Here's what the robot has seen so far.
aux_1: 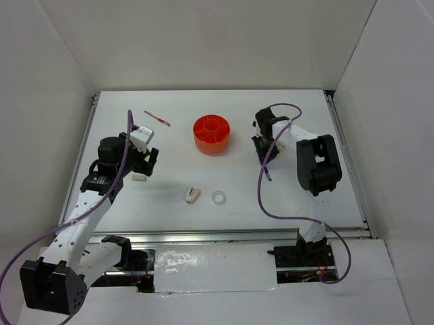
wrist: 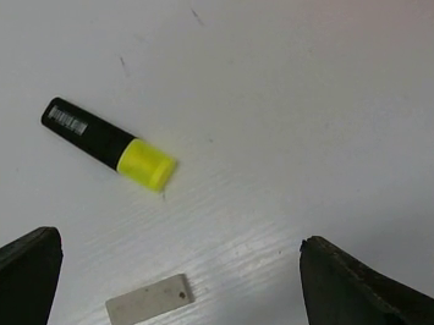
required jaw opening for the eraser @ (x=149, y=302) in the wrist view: 2.1 cm
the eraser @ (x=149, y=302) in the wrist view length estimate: 5.7 cm
